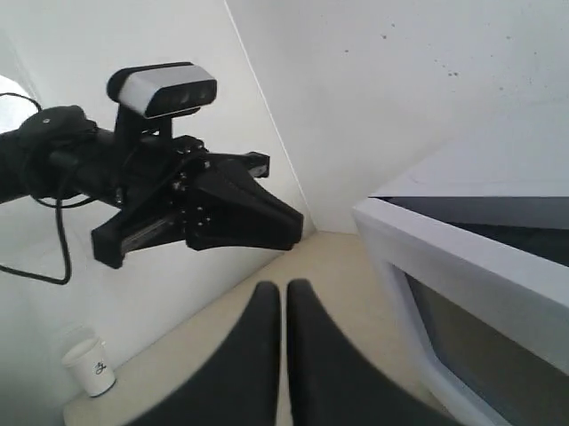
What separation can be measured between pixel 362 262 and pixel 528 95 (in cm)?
47.3

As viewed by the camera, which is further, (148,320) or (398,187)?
(148,320)

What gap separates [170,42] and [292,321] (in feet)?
3.371

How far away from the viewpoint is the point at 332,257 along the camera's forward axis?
1035mm

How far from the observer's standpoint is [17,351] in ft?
2.770

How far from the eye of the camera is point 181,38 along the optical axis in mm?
1028

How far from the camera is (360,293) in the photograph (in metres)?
0.831

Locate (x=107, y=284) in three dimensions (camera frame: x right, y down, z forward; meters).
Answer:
(-0.374, 0.192, 0.936)

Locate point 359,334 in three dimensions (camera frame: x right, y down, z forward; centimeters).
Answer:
(12.4, 22.7, 71.2)

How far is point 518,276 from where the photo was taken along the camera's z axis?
27.6 cm

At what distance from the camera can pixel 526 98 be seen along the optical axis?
0.621 meters

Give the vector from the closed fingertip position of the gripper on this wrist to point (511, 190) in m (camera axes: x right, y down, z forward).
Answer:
(0.191, -0.035, 0.248)

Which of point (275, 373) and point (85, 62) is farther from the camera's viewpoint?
point (85, 62)

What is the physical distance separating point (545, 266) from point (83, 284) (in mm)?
870

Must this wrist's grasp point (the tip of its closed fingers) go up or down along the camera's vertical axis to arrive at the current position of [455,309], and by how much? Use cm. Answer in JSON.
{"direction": "down", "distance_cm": 8.4}

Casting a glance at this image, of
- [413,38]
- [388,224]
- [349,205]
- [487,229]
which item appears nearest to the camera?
[487,229]

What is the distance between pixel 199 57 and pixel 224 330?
0.632 meters

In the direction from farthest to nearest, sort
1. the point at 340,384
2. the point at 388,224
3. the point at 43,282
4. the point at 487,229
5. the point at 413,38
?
1. the point at 43,282
2. the point at 413,38
3. the point at 388,224
4. the point at 487,229
5. the point at 340,384

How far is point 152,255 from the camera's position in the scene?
990 millimetres

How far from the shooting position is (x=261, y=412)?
0.061 metres

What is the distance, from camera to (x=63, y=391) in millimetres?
883

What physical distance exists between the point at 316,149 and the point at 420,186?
2.005ft

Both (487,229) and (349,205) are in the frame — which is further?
(349,205)

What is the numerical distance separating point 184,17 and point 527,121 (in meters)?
0.791

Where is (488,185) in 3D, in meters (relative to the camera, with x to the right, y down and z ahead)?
(0.185, -0.008, 0.397)

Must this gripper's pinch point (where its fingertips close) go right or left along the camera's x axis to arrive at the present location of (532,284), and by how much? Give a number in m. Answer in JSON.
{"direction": "right", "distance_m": 0.149}

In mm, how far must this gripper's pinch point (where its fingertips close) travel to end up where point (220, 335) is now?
821
